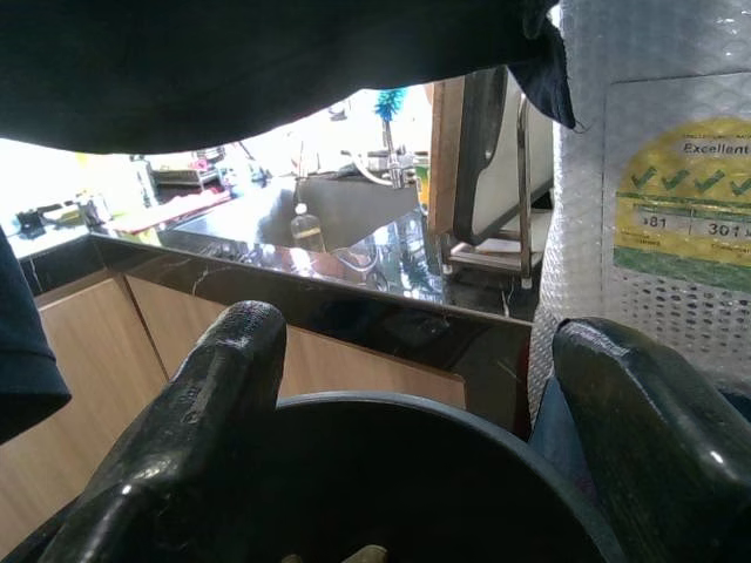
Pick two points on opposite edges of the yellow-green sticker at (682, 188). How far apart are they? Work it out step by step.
True size ≈ 7.7 cm
Opposite edges: (682, 126), (682, 277)
Apparent size = 277 − 126 = 151 px
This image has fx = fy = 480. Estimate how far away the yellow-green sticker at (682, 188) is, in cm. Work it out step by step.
Depth = focal length × true size / apparent size = 480 × 7.7 / 151 = 24.5 cm
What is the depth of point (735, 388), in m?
0.252
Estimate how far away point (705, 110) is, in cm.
20.6
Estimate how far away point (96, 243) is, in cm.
111.6
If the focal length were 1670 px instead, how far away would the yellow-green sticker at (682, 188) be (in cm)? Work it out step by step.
Depth = focal length × true size / apparent size = 1670 × 7.7 / 151 = 85.2 cm
